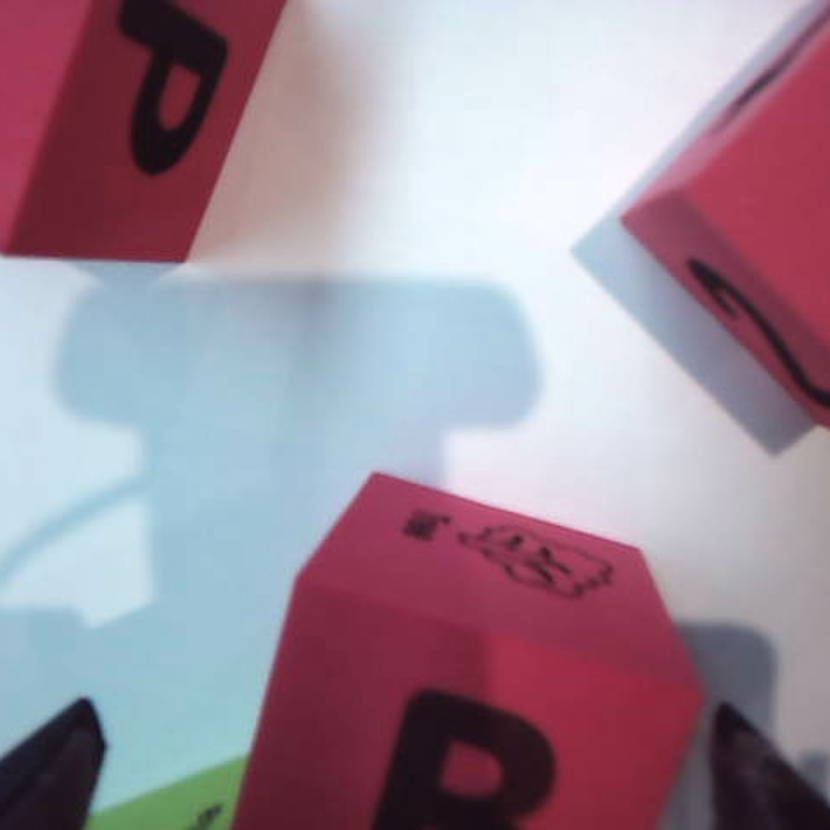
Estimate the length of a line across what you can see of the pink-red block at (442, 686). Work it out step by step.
Actual span ≈ 5.0 cm
Endpoints: (281, 644), (684, 751)
Span in pixels = √((684 − 281)² + (751 − 644)²) = 417 px
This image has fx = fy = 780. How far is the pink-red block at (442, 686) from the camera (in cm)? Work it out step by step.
Depth = focal length × actual span ÷ span in pixels = 780 × 5.0 ÷ 417 = 9.4 cm
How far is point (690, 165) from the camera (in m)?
0.10
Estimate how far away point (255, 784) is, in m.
0.10
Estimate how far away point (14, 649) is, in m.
0.15
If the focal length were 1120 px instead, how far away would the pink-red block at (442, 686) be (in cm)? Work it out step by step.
Depth = focal length × actual span ÷ span in pixels = 1120 × 5.0 ÷ 417 = 13.4 cm
